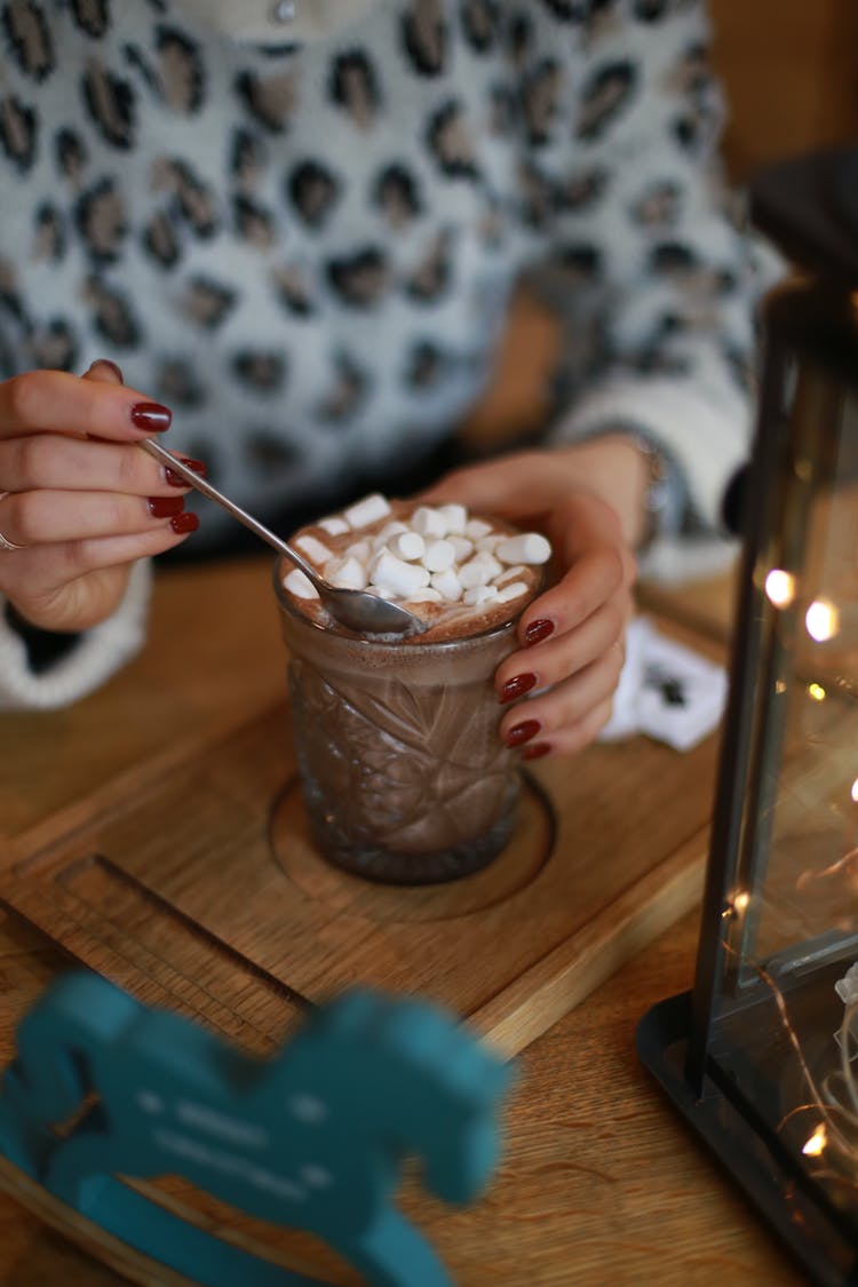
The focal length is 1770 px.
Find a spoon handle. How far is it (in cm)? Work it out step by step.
Position in the image: (227, 505)
Opposite edges: (143, 439), (318, 576)
Apparent size = √((318 - 143)² + (576 - 439)²) = 222 px
Real size ≈ 7.0 cm
Distance = focal length × real size / apparent size = 1770 × 7.0 / 222 = 55.8 cm
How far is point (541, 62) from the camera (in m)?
0.820
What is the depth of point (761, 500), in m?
0.439
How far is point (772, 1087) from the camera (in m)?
0.507
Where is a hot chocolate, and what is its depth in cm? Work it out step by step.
Position in the image: (406, 693)
Opposite edges: (403, 879), (414, 508)
Apparent size = √((414 - 403)² + (879 - 508)²) = 371 px
Real size ≈ 11.7 cm
Distance = focal length × real size / apparent size = 1770 × 11.7 / 371 = 55.8 cm
